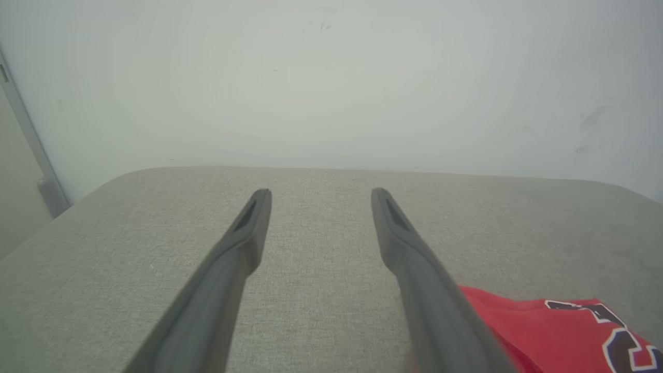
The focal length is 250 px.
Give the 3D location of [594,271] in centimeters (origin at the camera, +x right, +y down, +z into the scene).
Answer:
(31.5, 11.4, 28.5)

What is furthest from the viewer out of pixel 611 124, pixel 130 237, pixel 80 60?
pixel 611 124

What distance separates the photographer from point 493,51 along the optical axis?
0.56m

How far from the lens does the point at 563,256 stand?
0.998ft

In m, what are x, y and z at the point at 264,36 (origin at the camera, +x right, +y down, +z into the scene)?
(-0.139, -0.295, 0.530)

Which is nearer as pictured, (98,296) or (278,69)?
(98,296)

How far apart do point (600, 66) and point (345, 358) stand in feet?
2.79

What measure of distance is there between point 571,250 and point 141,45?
842mm

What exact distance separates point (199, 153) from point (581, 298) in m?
0.75

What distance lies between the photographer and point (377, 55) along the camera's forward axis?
555mm

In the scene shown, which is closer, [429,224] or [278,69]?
[429,224]

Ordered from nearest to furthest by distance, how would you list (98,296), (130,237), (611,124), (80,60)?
1. (98,296)
2. (130,237)
3. (80,60)
4. (611,124)

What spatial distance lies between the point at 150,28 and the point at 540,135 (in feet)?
3.18

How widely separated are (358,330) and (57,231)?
1.313 ft

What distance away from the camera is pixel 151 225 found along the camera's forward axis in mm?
322

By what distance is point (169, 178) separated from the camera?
438mm

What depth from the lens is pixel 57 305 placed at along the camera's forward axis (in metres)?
0.22

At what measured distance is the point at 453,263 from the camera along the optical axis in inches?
11.23

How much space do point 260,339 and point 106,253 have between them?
215 millimetres

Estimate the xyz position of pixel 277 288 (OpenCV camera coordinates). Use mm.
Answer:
(-52, 110, 248)

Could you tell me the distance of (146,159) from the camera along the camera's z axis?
656mm

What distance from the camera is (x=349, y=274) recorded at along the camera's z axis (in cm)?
26.6

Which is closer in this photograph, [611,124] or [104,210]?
[104,210]
